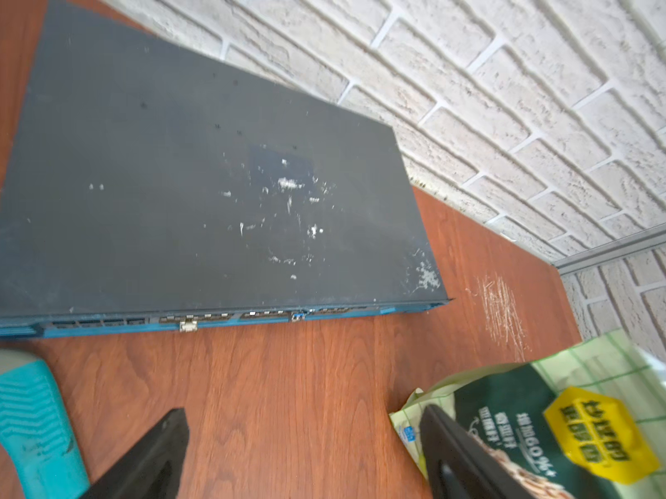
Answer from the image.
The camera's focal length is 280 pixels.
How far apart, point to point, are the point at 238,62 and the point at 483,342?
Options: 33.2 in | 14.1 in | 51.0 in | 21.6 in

21.6 in

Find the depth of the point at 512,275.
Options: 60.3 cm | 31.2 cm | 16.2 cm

60.3 cm

